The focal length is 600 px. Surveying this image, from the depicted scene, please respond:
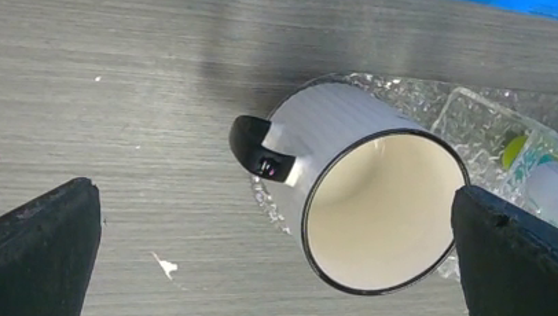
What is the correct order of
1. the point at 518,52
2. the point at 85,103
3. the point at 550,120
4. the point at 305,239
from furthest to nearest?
the point at 550,120 > the point at 518,52 > the point at 85,103 > the point at 305,239

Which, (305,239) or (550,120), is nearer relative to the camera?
(305,239)

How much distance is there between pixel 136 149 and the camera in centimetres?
34.4

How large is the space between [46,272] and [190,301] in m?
0.285

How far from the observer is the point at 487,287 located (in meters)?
0.124

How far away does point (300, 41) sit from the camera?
0.346 metres

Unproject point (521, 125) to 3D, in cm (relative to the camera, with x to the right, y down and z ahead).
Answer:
(16.7, -2.2, 40.6)

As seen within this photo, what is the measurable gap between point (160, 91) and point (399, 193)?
148mm

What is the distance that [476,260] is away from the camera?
0.131m

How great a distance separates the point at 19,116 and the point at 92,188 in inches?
7.72

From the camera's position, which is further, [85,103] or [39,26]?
[85,103]

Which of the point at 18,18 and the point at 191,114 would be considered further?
the point at 191,114

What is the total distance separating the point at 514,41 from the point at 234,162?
201 mm

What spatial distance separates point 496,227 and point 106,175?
0.267 meters

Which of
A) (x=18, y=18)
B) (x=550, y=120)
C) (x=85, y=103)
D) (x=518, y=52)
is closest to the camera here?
(x=18, y=18)

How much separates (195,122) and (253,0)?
0.078 meters

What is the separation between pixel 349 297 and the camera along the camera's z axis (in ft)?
1.405

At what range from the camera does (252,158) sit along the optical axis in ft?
0.881

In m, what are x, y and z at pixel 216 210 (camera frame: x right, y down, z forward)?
(-0.039, 0.033, 0.373)

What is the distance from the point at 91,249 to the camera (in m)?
0.146

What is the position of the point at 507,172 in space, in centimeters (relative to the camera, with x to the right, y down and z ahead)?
(16.0, 1.0, 41.4)

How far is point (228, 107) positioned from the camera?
13.74 inches

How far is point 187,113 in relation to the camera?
1.128 ft
